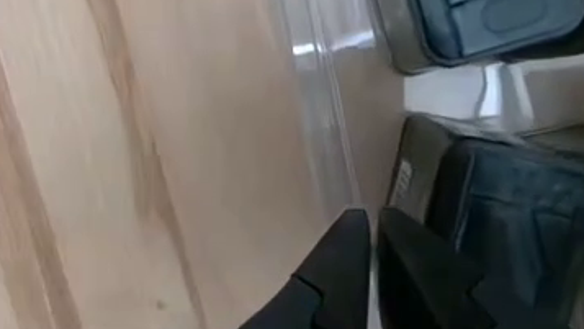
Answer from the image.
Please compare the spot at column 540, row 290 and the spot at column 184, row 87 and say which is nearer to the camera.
The spot at column 540, row 290
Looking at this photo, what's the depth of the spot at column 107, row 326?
20.2 cm
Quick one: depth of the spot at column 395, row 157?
18.2 cm
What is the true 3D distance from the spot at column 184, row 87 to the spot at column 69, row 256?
7.6 cm
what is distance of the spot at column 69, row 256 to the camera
20.0 cm
